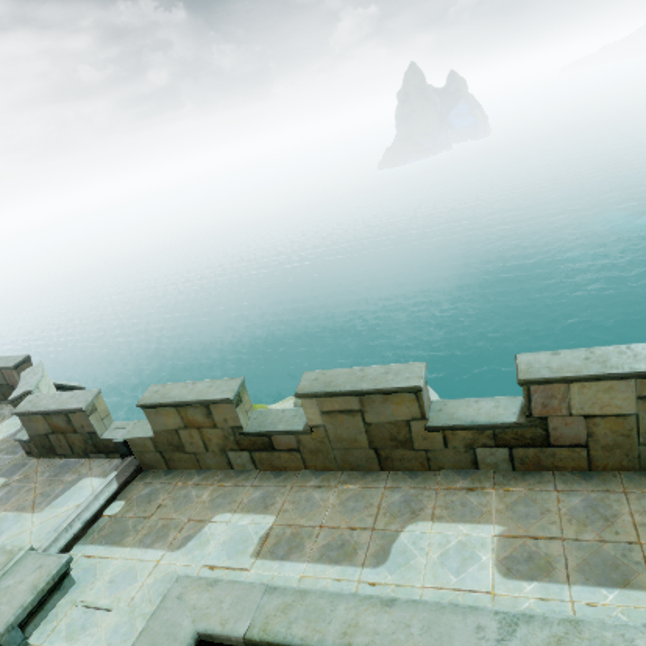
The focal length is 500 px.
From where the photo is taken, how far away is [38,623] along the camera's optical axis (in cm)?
784

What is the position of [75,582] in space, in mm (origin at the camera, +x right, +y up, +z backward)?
(-4383, -4623, -8571)

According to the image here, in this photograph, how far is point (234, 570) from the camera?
7918 mm

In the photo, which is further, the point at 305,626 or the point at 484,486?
the point at 484,486

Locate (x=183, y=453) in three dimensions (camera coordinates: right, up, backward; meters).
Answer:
(-3.07, -2.89, -10.75)

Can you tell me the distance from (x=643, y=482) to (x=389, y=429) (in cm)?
390

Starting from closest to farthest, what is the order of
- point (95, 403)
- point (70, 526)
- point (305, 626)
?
point (305, 626) → point (70, 526) → point (95, 403)

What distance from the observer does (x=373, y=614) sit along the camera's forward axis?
19.5 feet

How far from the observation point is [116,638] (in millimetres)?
7236

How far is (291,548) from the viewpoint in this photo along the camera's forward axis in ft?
26.5

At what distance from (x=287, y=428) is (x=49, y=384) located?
9.03 meters

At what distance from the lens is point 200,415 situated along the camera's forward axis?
10.1m

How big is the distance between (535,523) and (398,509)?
2.10 metres

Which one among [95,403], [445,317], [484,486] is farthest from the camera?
[445,317]

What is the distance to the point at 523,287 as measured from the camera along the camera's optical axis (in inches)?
2898

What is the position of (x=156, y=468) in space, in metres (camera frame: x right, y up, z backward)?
(-3.83, -3.39, -11.25)

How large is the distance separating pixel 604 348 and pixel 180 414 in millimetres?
7848

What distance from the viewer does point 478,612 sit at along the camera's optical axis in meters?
5.66

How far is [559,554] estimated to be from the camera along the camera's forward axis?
266 inches

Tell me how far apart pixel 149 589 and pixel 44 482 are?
496 cm

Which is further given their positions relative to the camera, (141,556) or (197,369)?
(197,369)

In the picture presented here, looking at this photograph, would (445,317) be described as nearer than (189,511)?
No

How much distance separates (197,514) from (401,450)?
13.5 feet
